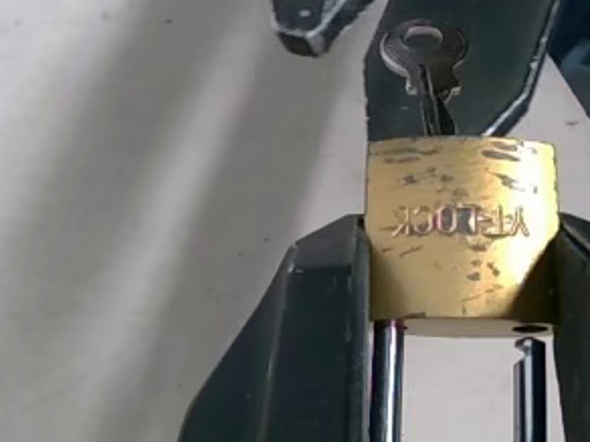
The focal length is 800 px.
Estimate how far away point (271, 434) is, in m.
0.063
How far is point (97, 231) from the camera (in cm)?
18.2
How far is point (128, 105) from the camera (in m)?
0.207
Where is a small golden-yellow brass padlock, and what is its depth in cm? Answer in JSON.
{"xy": [461, 208], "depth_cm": 9.2}
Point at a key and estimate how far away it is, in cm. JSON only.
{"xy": [421, 49], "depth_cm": 11.6}
